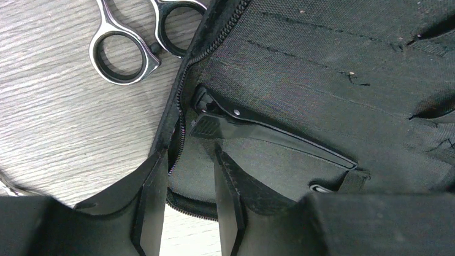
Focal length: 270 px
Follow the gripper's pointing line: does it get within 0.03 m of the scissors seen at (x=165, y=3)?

No.

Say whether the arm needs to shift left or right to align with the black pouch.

right

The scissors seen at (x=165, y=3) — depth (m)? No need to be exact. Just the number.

0.11

